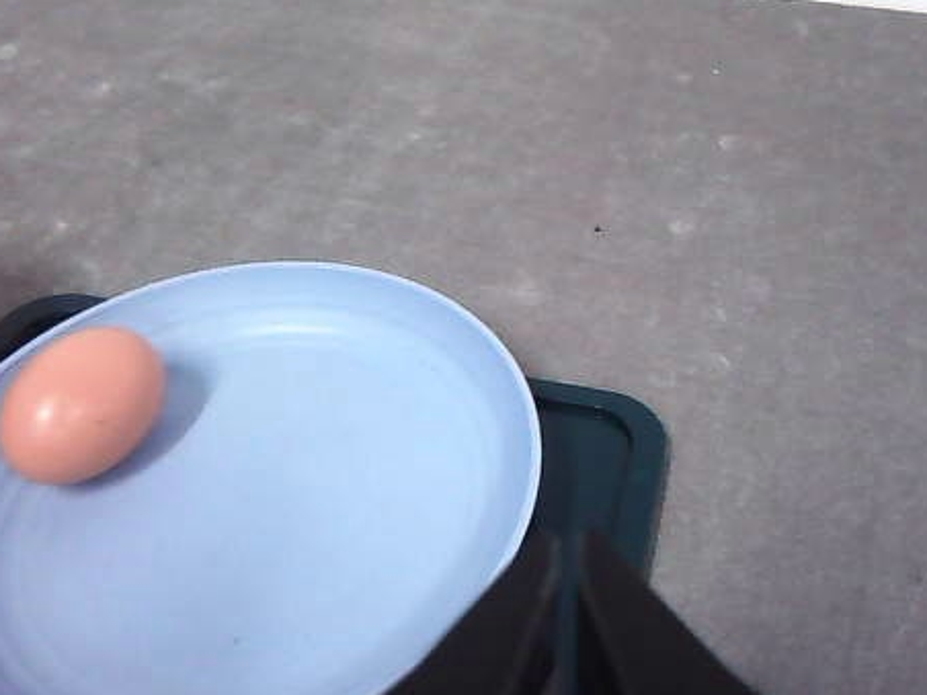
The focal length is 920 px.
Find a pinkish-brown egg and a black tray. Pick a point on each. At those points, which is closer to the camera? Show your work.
Pinkish-brown egg: at (78, 409), depth ≈ 30.4 cm
Black tray: at (601, 439), depth ≈ 34.5 cm
Depths: 30.4 < 34.5
Closer: pinkish-brown egg
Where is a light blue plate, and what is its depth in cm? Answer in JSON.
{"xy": [183, 614], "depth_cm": 28.6}
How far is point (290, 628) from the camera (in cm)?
28.4
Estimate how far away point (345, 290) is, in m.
0.37
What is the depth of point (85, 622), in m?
0.28
